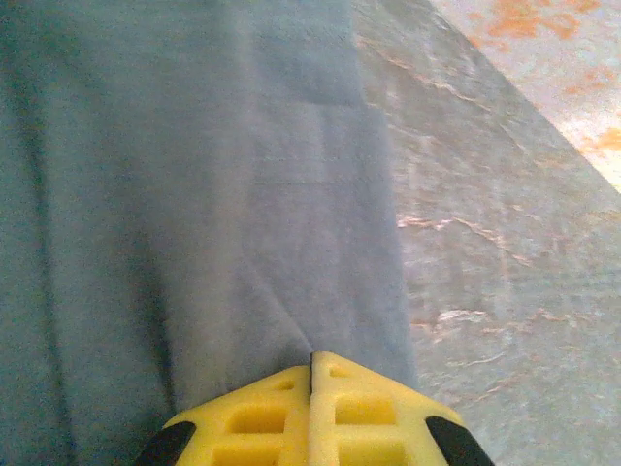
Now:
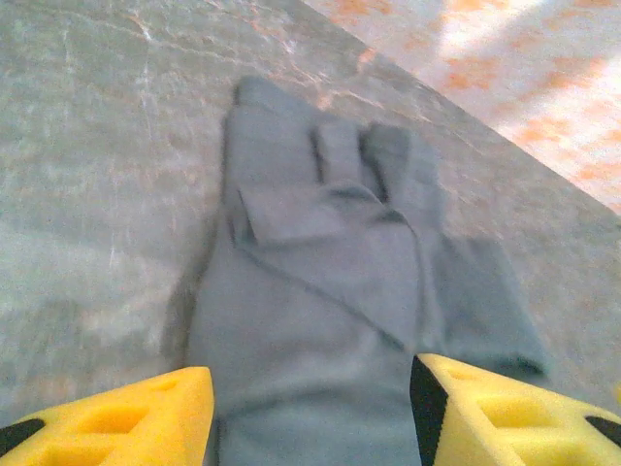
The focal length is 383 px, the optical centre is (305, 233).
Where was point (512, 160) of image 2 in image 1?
[581, 181]
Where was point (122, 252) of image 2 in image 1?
out of view
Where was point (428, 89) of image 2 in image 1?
[455, 32]
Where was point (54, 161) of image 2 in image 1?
out of view
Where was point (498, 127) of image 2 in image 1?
[564, 122]
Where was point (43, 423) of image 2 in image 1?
on the gripper
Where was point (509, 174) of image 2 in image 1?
[579, 205]
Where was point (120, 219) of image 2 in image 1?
out of view
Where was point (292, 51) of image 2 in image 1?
out of view
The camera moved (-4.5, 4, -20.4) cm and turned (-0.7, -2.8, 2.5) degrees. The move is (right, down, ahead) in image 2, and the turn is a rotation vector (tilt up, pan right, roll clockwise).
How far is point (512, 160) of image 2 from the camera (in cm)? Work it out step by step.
In image 1: (581, 181)
Lens distortion: small
Corrected for the turn = (581, 181) rotated by (0.7, 2.8, -2.5) degrees = (608, 161)
Disparity in x = 608 − 512 = 96 px
Pixels from centre = 608 − 305 = 303 px
Depth = (focal length × move right − pixels from centre × move ahead) / disparity = (383 × (-4.5) − 303 × (-20.4)) / 96 = (-1723.5 − (-6181.2)) / 96 = 4457.7 / 96 = 46.4 cm
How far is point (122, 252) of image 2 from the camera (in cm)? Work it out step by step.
In image 1: out of view, so can't triangulate
Depth by eye ≈ 20.5 cm
